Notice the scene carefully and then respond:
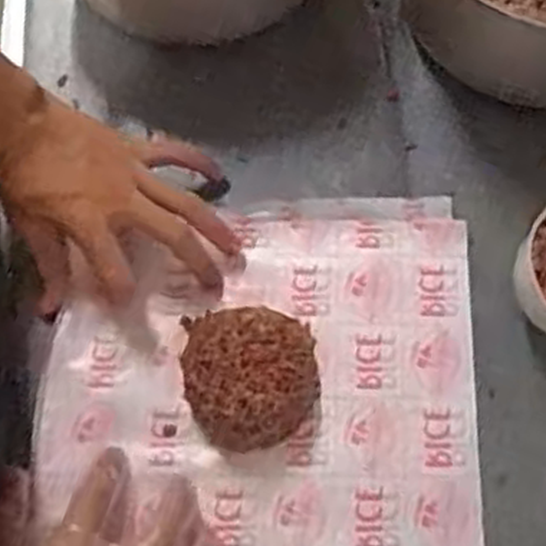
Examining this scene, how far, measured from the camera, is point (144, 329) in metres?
0.607

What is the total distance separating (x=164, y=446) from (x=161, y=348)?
61 mm

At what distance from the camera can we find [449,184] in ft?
2.028

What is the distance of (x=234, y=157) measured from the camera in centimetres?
64.2

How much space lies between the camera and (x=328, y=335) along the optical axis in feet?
1.955

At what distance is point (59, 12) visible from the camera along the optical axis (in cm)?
68.9

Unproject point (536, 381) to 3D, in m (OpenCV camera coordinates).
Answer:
(0.170, 0.068, 0.579)

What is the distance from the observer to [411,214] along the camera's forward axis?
23.95 inches

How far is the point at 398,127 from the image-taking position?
632 mm

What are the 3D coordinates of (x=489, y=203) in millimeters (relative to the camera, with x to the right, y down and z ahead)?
(150, -48, 607)

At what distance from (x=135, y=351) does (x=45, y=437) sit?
7.3 centimetres

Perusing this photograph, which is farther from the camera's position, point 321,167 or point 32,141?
point 321,167

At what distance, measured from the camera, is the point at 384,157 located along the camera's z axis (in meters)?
0.630

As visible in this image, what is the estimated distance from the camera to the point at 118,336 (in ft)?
1.991

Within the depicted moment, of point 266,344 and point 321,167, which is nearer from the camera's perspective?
point 266,344

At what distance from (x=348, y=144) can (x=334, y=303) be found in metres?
0.119

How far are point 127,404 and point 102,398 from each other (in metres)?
0.016

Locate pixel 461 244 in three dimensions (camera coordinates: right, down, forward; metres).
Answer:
(0.128, -0.020, 0.600)

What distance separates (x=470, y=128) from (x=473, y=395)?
0.188 metres

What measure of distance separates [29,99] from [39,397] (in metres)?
0.188
